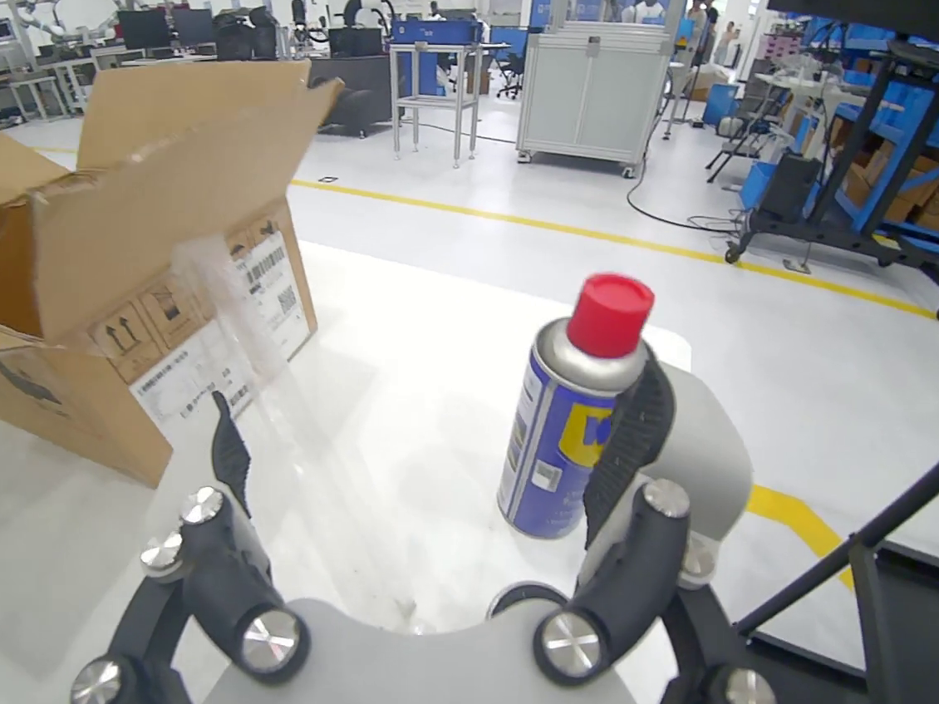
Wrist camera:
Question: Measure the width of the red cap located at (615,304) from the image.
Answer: That'd be about 3.1 centimeters.

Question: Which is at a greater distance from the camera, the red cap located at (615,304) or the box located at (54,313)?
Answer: The box is further away.

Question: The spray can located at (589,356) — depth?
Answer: Maybe 19.1 centimeters.

